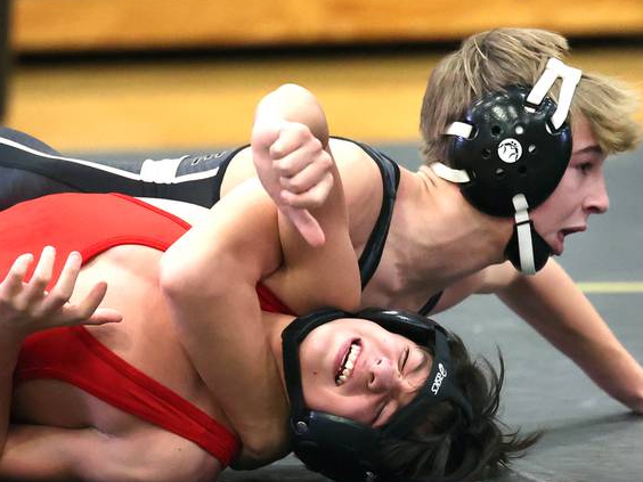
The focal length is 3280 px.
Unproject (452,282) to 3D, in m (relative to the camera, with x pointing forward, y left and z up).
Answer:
(6.08, -0.24, -0.08)

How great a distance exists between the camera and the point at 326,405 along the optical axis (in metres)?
5.08

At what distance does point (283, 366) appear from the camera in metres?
5.19

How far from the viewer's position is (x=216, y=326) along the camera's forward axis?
201 inches

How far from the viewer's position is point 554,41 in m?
5.88

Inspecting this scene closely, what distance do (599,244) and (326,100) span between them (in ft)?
23.7

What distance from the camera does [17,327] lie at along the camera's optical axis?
4936 millimetres

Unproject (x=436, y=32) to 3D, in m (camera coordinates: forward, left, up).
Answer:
(20.48, -0.72, 1.30)

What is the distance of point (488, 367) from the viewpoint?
18.1 feet

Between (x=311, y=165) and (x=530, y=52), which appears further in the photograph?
(x=530, y=52)

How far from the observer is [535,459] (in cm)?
571

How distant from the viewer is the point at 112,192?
6313mm

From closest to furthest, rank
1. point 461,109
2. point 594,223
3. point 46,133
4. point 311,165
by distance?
point 311,165 < point 461,109 < point 594,223 < point 46,133

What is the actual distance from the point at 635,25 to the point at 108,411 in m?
15.7

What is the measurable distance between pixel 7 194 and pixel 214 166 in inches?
15.4

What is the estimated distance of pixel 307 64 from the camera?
2048cm

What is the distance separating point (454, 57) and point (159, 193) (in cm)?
68

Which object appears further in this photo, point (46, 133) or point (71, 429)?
point (46, 133)

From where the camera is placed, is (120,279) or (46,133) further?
(46,133)

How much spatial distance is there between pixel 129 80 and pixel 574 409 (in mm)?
13397

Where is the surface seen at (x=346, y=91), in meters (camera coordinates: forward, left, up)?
(18.09, -0.14, 0.82)

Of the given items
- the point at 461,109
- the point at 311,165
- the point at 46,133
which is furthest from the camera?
the point at 46,133

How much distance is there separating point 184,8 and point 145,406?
1532 centimetres
